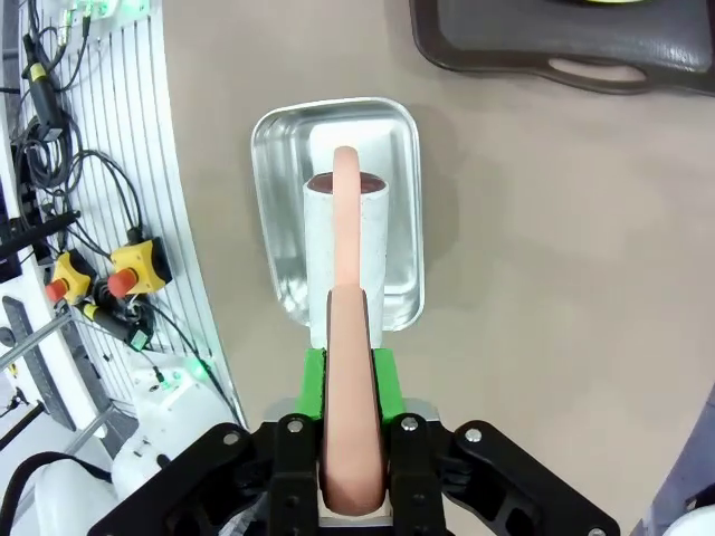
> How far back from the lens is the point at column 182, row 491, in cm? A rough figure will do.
8cm
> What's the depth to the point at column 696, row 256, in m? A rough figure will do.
0.29m
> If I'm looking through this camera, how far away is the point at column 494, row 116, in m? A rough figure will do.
0.29m
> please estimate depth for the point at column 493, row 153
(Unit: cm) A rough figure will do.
31cm
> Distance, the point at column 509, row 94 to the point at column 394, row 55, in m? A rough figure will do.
0.10m
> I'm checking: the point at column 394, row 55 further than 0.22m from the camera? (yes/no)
yes
